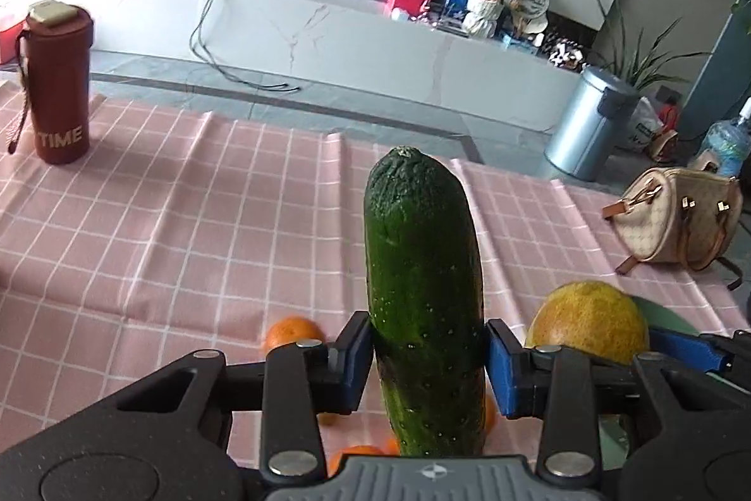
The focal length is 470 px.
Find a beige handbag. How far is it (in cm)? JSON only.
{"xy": [676, 222], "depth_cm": 56.9}
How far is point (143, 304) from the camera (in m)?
0.311
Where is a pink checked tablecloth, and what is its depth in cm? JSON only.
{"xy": [190, 222], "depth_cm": 40.1}
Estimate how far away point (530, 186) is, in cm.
67.3
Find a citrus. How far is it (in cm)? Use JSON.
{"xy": [589, 322], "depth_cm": 18.8}
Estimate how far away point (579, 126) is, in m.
1.671
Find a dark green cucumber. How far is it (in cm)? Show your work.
Position in the image: (423, 297)
Endpoints: (368, 305), (483, 299)
Size in the image = sqrt((483 - 368)^2 + (305 - 299)^2) = 115 px
Actual size: about 3.3 cm
Depth = focal length * actual size / size in the image = 470 * 3.3 / 115 = 13.5 cm
